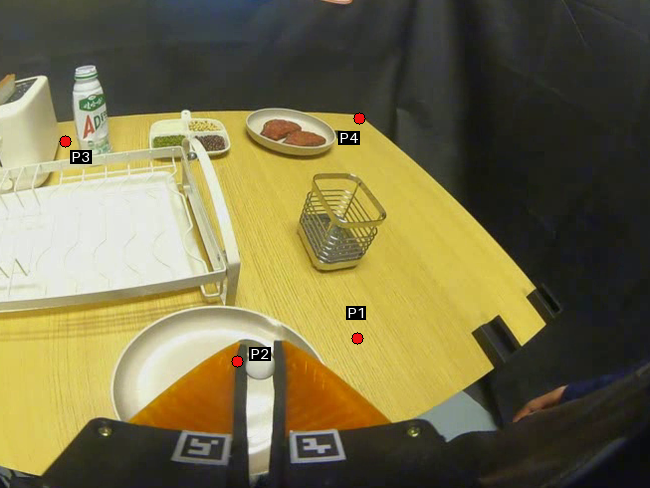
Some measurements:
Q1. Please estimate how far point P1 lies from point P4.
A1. approx. 90.2 cm

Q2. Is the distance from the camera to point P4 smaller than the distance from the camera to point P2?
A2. nope

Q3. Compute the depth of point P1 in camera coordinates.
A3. approx. 36.9 cm

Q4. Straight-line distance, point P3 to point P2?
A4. approx. 65.8 cm

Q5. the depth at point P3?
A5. approx. 46.9 cm

